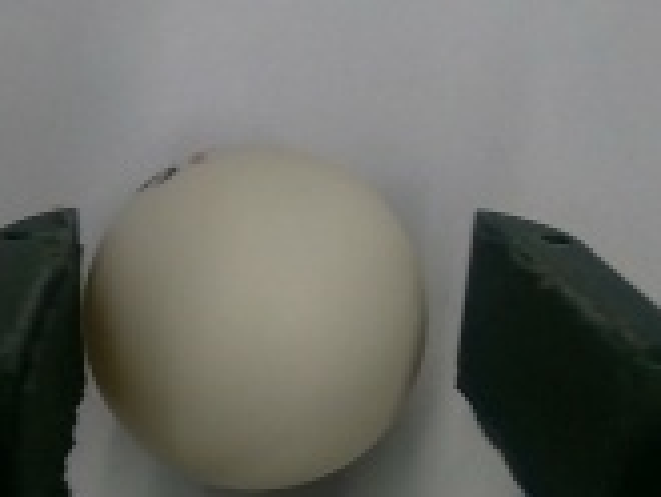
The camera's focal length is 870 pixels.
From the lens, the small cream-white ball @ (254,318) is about 0.076 m away.
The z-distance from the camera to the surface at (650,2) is 0.132 m.
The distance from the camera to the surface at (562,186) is 0.131 m.
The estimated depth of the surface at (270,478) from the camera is 0.085 m.
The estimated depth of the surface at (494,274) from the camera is 0.093 m.
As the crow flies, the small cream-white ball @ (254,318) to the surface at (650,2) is 0.088 m.
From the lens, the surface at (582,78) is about 0.131 m away.
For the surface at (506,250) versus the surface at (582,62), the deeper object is the surface at (582,62).
